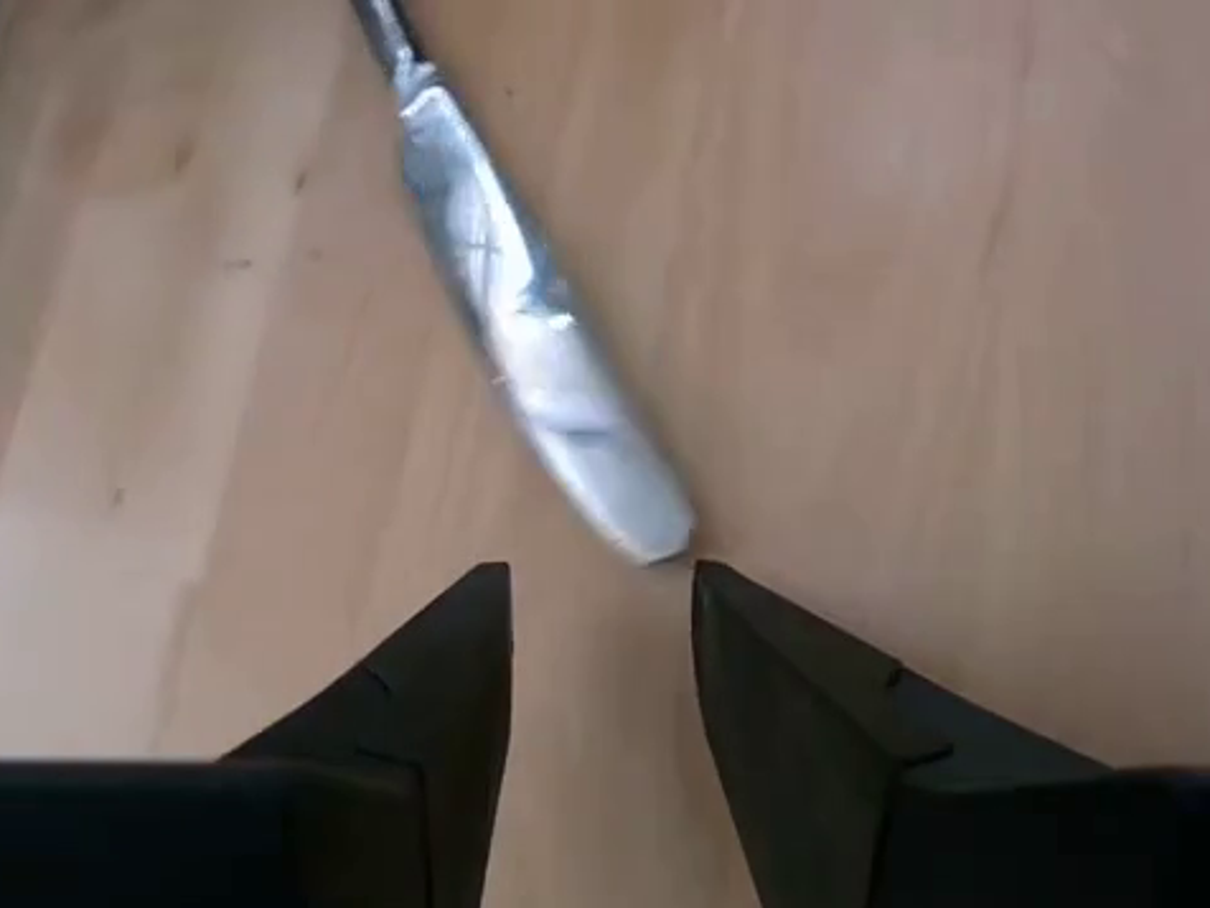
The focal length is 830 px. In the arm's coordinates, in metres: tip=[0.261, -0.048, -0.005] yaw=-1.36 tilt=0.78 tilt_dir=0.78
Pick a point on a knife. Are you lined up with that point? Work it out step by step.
Knife: pixel (596, 448)
Where the gripper would land if it went straight down: (632, 615)
Offset right in the image ≈ -0.002 m
Offset up in the image ≈ 0.024 m
Image right, in the arm's axes = (cos(yaw), sin(yaw)) = (cos(-1.36), sin(-1.36)) = (0.209, -0.978)
Image up, in the arm's axes = (-sin(yaw), cos(yaw)) = (0.978, 0.209)
Move = offset right × image right + offset up × image up = -0.002 × (0.209, -0.978) + 0.024 × (0.978, 0.209) = (0.023, 0.007) m
Goal = tip + move = (0.261, -0.048) + (0.023, 0.007) = (0.284, -0.041) m
Length of the move = √(0.023² + 0.007²) = 0.024 m
Lined up (within 0.02 m)? 0.024 ≥ 0.02, so no
